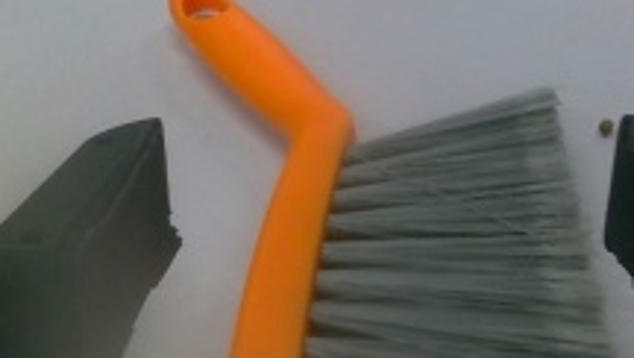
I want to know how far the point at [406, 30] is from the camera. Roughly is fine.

Approx. 23 centimetres.

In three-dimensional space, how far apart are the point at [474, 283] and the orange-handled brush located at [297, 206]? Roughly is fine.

Approx. 5 centimetres.

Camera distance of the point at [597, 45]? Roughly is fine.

Approx. 21 centimetres.

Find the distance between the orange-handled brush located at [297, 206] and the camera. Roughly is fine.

Approx. 17 centimetres.

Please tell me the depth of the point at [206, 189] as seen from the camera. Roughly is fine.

Approx. 19 centimetres.

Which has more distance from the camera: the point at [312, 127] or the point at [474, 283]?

The point at [312, 127].

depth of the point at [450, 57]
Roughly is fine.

Approx. 22 centimetres.

